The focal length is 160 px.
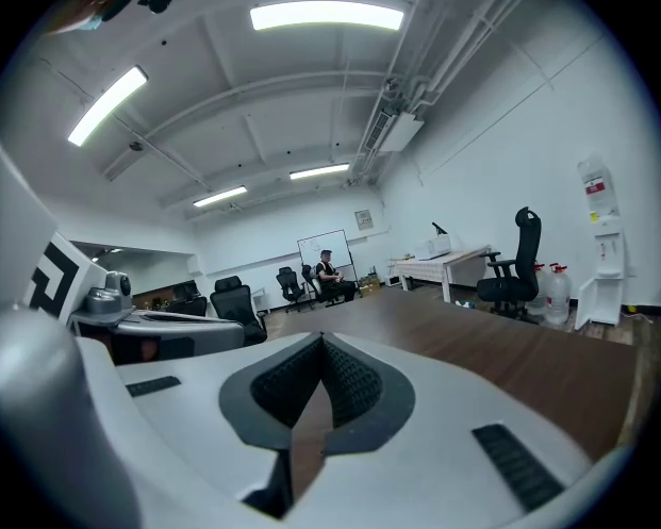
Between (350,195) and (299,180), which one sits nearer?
(299,180)

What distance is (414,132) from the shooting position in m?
2.039

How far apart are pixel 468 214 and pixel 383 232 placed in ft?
8.328

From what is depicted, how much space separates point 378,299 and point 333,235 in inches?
116.53

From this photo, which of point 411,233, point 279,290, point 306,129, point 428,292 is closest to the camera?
point 306,129

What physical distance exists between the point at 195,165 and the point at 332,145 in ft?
9.039

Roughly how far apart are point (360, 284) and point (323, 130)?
3512 mm

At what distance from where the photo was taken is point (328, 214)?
13.763 ft

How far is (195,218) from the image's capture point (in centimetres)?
361.6

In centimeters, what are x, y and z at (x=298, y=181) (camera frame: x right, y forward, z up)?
(-79.5, 371.5, 208.6)

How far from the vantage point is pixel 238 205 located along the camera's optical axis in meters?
3.675

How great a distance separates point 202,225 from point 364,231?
467.4cm

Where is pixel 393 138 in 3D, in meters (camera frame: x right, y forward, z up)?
(1.077, 2.189, 2.093)

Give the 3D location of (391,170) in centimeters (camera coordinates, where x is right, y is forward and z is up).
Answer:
(147.5, 340.9, 223.1)

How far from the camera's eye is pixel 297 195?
4.098 metres

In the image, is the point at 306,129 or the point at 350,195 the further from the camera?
the point at 350,195

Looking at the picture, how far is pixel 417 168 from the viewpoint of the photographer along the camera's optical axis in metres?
2.586

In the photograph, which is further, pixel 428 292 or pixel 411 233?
pixel 411 233

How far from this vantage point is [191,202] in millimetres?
2985

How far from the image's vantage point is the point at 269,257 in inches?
161.15

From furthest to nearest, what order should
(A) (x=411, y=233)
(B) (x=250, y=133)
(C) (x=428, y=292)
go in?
(A) (x=411, y=233), (C) (x=428, y=292), (B) (x=250, y=133)

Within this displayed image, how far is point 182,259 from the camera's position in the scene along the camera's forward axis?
3688 mm

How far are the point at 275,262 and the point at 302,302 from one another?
1287mm
